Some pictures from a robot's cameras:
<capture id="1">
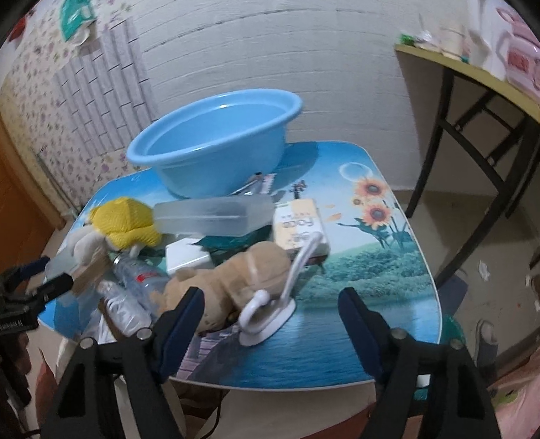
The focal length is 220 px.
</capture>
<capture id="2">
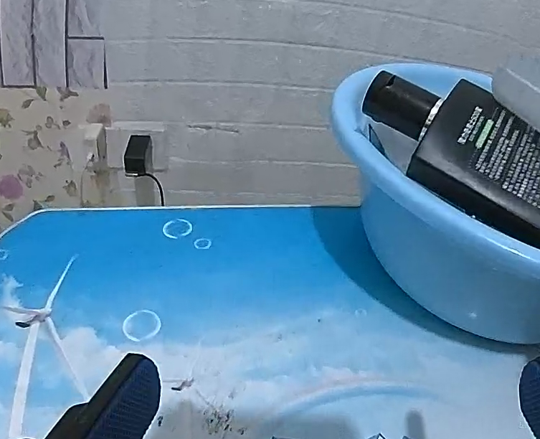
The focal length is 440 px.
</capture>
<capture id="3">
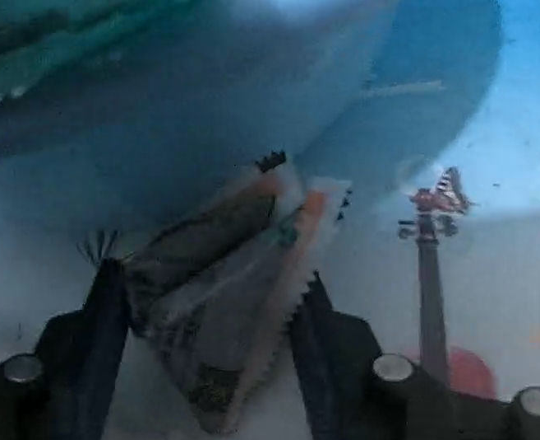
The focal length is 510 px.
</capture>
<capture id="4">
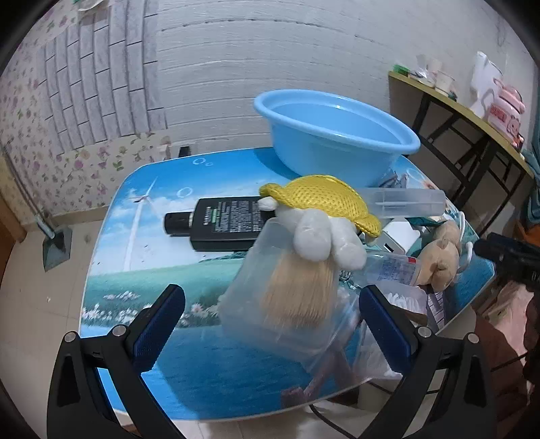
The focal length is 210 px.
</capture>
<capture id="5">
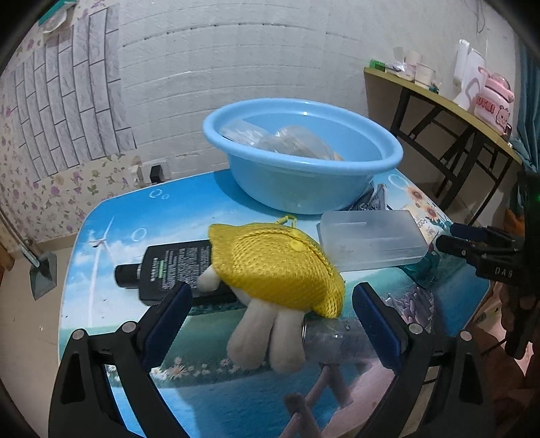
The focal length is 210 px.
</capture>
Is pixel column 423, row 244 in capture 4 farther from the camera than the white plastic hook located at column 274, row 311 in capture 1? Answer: Yes.
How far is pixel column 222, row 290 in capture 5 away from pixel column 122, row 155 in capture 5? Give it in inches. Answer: Approx. 30.3 inches.
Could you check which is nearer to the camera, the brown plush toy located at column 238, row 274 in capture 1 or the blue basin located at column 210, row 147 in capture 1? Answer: The brown plush toy.
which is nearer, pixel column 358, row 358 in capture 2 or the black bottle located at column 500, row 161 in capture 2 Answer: The black bottle located at column 500, row 161 in capture 2.
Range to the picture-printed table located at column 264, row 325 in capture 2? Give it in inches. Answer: Approx. 9.3 inches.
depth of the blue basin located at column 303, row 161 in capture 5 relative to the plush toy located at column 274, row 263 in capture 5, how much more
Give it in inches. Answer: Approx. 1.1 inches.
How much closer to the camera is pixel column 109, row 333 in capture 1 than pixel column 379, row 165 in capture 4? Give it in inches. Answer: 3.4 inches.
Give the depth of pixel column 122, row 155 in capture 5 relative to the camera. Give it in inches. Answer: Approx. 24.0 inches.
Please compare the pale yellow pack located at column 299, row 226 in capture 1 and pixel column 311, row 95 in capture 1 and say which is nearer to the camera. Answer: The pale yellow pack located at column 299, row 226 in capture 1.
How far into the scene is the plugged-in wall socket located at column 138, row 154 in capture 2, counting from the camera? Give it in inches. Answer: Approx. 29.2 inches.
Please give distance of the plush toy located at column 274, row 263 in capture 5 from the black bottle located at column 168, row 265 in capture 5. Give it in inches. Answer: Approx. 4.0 inches.
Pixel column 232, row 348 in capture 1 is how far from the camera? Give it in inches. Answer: Approx. 5.9 inches.
